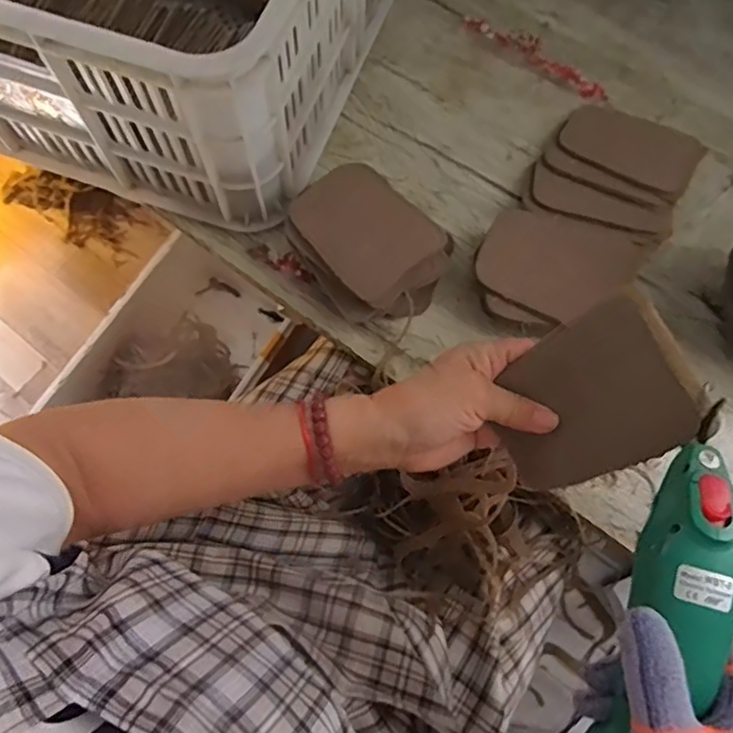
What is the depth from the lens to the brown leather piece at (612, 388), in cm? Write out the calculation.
Opposite edges: (507, 450), (681, 351)
Physical span parallel to the image plane ~ 11.9 cm
Span in the image = sqrt((681 - 507)**2 + (450 - 351)**2) = 200 px
Focal length ~ 610 px
Distance from the camera = focal length * physical span / span in the image = 610 * 11.9 / 200 = 36.3 cm
